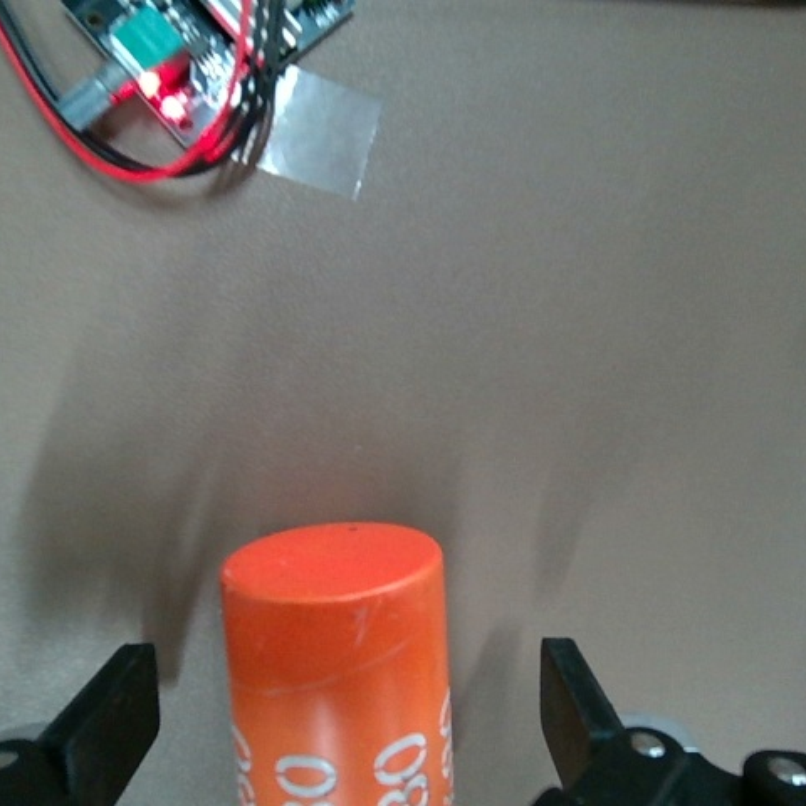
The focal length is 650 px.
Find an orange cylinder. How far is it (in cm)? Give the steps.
Pixel: (333, 608)
Opposite edges: (230, 673), (446, 661)
Apparent size = sqrt((446 - 230)^2 + (673 - 661)^2) = 216 px
Real size: about 4.3 cm
Distance from the camera = focal length * real size / apparent size = 650 * 4.3 / 216 = 12.9 cm
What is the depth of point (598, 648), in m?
0.177
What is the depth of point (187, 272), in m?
0.144
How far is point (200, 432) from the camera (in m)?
0.148
